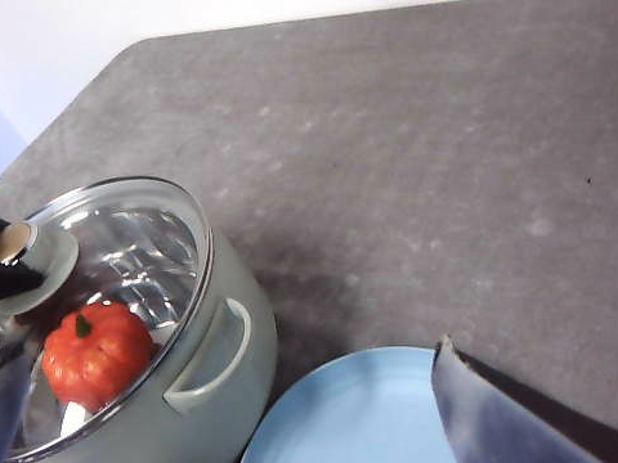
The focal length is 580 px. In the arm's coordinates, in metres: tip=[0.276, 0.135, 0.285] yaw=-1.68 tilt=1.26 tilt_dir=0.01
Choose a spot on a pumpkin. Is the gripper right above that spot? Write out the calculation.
Pumpkin: pixel (95, 351)
Where the gripper would land: below the picture
Error right in the picture ≈ -0.164 m
Error up in the picture ≈ 0.178 m
Picture right, in the arm's axes = (cos(yaw), sin(yaw)) = (cos(-1.68), sin(-1.68)) = (-0.109, -0.994)
Picture up, in the arm's axes = (-sin(yaw), cos(yaw)) = (0.994, -0.109)
Move = error right × picture right + error up × picture up = -0.164 × (-0.109, -0.994) + 0.178 × (0.994, -0.109) = (0.195, 0.144) m
Goal = tip + move = (0.276, 0.135) + (0.195, 0.144) = (0.471, 0.279) m
Length of the move = √(0.195² + 0.144²) = 0.242 m
Lined up (within 0.02 m)? 0.242 ≥ 0.02, so no
